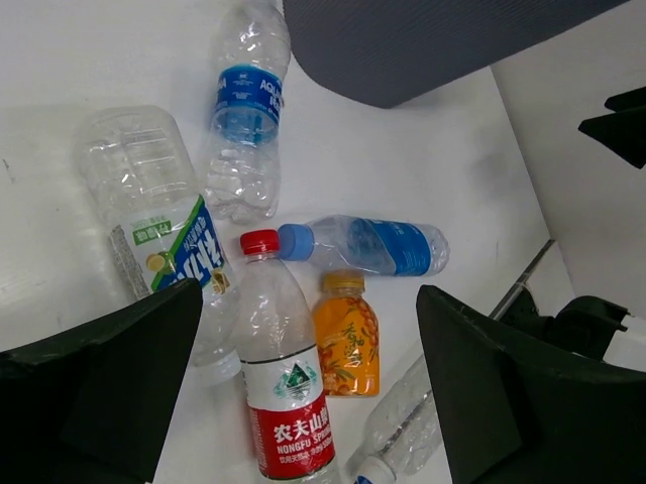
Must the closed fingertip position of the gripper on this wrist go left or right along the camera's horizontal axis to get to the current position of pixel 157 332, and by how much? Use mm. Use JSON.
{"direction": "left", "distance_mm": 41}

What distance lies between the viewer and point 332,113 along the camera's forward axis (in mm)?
460

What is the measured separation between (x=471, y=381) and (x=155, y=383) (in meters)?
0.085

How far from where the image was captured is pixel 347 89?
0.462 meters

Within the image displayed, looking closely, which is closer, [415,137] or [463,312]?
[463,312]

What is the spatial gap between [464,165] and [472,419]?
1.964ft

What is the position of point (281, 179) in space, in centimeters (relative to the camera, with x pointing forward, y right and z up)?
(39.7, -4.2, 6.6)

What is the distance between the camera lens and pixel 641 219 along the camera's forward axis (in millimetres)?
701

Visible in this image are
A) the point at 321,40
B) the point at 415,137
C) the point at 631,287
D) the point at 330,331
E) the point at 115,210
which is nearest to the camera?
the point at 115,210

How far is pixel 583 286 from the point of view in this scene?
80.7 centimetres

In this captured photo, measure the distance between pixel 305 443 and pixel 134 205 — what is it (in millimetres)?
209

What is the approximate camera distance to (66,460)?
0.075m

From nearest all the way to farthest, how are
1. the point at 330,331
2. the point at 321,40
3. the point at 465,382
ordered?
the point at 465,382 → the point at 330,331 → the point at 321,40

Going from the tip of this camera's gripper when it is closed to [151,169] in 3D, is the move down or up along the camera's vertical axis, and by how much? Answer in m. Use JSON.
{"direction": "up", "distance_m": 0.067}

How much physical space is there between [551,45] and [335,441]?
742mm

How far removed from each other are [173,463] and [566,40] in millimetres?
838

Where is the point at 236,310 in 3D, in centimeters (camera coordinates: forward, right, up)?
(28.4, -6.2, -4.6)

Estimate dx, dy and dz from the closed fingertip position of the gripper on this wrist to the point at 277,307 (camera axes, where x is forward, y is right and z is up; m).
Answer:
(0.165, -0.030, -0.032)

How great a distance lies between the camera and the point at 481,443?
3.47 inches

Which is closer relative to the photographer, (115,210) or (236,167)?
(115,210)

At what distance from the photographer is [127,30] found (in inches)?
12.68

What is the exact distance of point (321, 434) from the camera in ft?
1.003

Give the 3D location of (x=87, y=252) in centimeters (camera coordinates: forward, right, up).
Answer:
(27.7, -16.6, -0.5)

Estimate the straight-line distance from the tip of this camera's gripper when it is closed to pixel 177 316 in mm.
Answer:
47

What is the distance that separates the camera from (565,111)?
28.27 inches

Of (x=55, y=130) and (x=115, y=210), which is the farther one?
(x=55, y=130)

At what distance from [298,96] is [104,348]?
0.391 metres
